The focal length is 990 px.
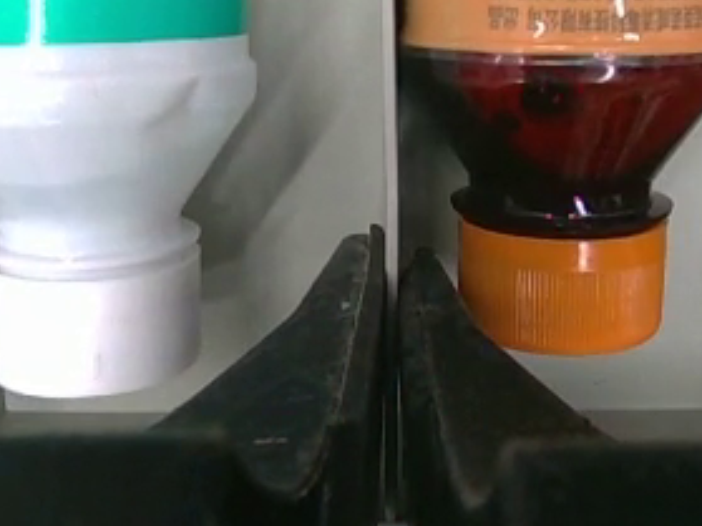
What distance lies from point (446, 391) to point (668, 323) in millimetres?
85

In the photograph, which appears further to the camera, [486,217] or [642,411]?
[642,411]

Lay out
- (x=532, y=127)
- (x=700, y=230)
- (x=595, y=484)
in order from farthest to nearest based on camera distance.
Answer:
1. (x=700, y=230)
2. (x=532, y=127)
3. (x=595, y=484)

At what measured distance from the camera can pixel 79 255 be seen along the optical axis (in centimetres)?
12.3

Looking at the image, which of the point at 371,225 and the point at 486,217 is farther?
the point at 371,225

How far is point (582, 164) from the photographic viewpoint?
0.117 metres

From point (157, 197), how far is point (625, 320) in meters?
0.060

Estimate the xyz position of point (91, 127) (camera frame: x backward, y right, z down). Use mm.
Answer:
(-112, -29, -15)

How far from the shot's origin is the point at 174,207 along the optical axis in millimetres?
129

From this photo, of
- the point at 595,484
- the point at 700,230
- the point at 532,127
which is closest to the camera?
the point at 595,484

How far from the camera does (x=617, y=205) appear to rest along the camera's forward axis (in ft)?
0.399

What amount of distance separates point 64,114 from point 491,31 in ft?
0.161

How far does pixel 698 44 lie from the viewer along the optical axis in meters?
0.109

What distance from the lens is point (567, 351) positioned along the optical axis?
12.4 centimetres

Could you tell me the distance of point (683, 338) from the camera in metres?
0.163

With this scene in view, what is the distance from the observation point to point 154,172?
12.0cm

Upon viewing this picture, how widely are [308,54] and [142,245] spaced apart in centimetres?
4.9

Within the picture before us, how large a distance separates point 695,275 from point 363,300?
2.71 inches

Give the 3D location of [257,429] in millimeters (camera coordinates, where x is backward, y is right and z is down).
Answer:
(-81, -7, 13)

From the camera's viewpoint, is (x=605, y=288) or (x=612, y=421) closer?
(x=605, y=288)

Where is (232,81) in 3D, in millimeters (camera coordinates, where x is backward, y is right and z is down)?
(-122, -15, -23)

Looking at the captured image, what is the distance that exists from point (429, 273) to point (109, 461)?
0.094 metres

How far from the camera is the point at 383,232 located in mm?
139
